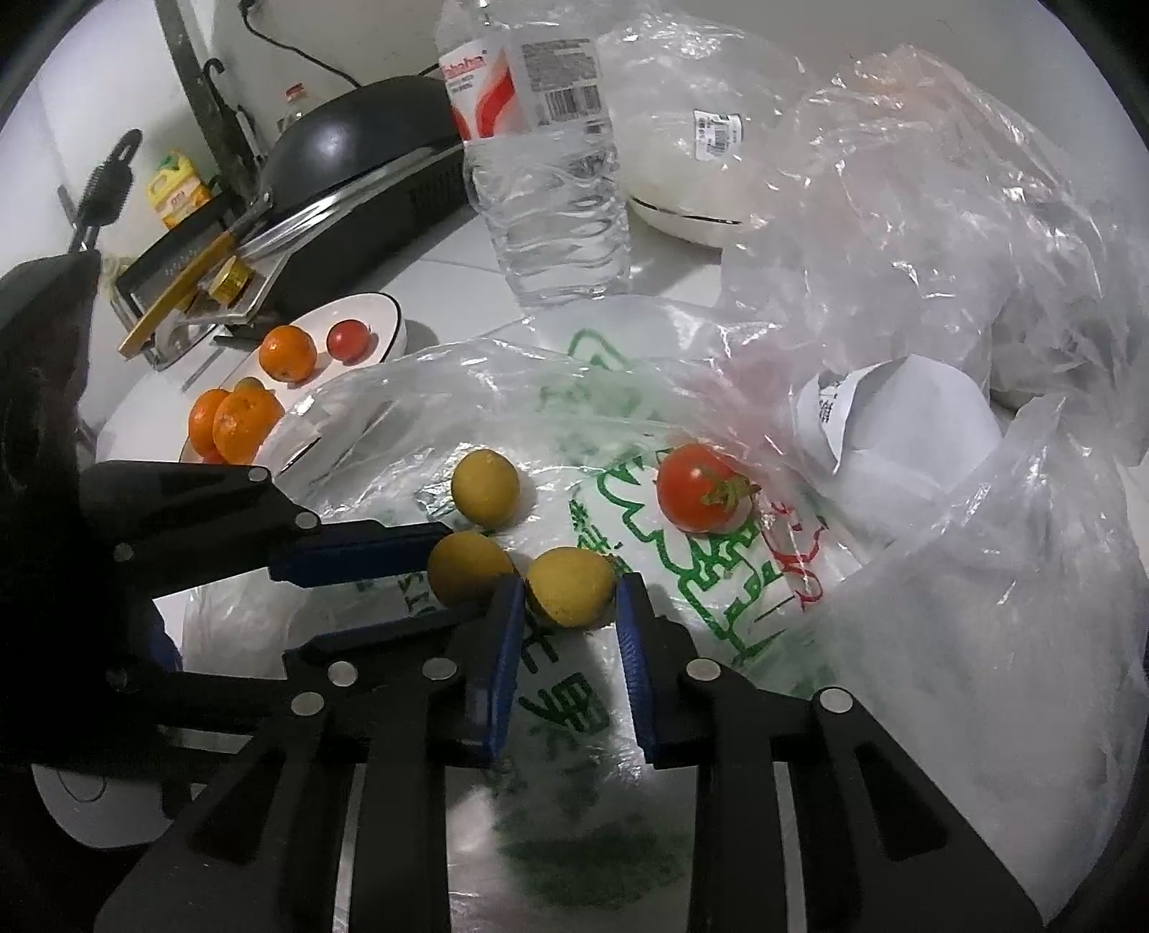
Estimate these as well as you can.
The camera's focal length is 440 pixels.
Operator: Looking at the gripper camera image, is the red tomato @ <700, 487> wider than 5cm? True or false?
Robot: false
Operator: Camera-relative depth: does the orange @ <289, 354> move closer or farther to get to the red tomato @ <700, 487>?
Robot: closer
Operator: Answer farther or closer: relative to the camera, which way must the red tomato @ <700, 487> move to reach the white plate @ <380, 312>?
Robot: farther
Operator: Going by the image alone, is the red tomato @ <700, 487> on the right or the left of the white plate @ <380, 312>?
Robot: right
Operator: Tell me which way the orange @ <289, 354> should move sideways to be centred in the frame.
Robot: right
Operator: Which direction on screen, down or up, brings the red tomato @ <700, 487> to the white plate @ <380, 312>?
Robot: up
